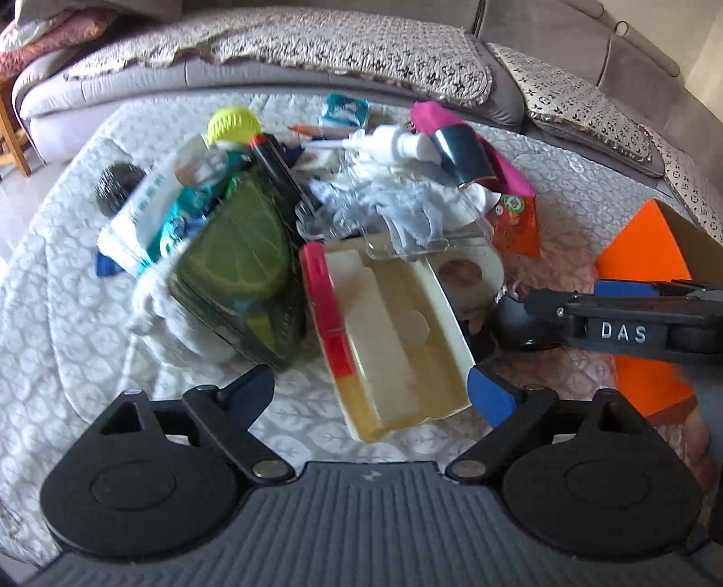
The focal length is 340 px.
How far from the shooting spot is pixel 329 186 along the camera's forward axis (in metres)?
0.228

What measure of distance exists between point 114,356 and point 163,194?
0.123 meters

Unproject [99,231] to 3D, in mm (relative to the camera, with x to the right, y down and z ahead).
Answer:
(-245, -54, 227)

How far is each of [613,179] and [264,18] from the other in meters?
1.077

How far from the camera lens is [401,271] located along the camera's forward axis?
189 millimetres

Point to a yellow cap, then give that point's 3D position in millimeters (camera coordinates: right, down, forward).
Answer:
(234, 123), at (-128, -156, 268)

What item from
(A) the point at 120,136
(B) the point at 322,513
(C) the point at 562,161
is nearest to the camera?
(B) the point at 322,513

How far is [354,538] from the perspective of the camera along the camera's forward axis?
0.141 feet

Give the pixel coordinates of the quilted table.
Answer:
(68, 342)

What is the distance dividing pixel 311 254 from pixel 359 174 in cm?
9.8

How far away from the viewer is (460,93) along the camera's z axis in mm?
703

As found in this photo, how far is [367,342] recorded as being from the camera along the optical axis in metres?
0.161

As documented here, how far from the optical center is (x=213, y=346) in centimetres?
16.5

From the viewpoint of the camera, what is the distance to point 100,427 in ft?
0.206

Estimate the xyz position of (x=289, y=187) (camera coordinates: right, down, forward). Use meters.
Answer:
(-0.057, -0.072, 0.222)

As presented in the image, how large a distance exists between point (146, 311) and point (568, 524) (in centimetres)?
19.4

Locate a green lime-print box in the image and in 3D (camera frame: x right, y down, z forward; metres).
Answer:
[239, 275], at (-0.065, -0.008, 0.157)

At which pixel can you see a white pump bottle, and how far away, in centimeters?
(393, 144), 22.6 centimeters

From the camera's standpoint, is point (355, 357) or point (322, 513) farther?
point (355, 357)

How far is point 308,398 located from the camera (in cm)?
19.5

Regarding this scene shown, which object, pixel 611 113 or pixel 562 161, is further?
pixel 611 113
